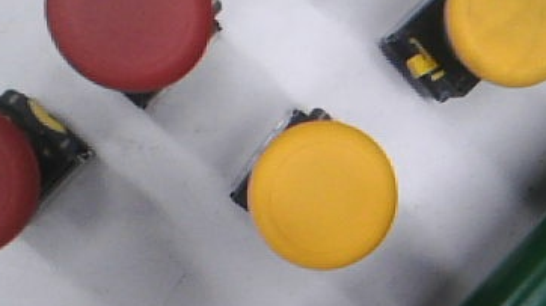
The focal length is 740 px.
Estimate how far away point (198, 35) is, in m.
0.178
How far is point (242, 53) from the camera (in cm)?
25.3
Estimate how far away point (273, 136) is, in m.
0.254
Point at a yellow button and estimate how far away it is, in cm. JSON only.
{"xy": [323, 192], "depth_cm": 18.6}
